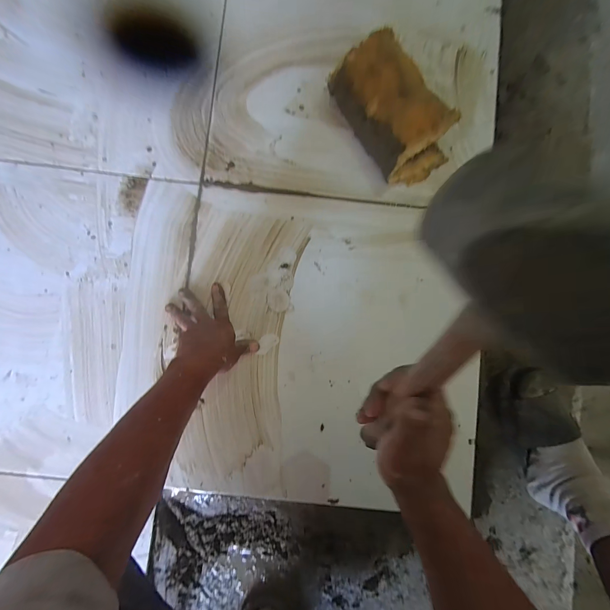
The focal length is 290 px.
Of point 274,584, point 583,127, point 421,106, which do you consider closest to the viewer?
point 421,106

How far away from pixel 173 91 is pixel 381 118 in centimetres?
36.6

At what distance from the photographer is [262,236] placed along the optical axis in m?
0.493

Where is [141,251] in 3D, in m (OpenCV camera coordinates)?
(-0.274, -0.089, 0.489)

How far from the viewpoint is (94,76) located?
507 mm

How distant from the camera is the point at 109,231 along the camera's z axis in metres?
0.488

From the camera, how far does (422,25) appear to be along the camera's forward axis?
537 mm

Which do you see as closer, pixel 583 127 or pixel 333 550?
pixel 333 550

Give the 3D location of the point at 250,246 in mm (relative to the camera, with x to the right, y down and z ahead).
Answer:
(-93, -99, 493)

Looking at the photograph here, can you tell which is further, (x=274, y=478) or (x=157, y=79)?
(x=157, y=79)

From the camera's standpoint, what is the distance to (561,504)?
448mm

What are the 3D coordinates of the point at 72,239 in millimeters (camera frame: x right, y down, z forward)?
(-386, -108, 484)

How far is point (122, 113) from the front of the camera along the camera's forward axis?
1.647 feet

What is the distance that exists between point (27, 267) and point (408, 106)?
659 mm

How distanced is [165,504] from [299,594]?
27.8 cm

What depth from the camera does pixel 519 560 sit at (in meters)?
0.517

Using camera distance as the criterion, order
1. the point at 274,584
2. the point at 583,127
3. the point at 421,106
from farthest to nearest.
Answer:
the point at 583,127 > the point at 274,584 > the point at 421,106

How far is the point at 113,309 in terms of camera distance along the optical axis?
0.479 m

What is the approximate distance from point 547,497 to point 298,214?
612mm

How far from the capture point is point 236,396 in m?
0.474

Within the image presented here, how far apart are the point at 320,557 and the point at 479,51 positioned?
940 millimetres

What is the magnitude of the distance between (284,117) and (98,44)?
1.171 ft

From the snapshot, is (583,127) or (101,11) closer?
(101,11)
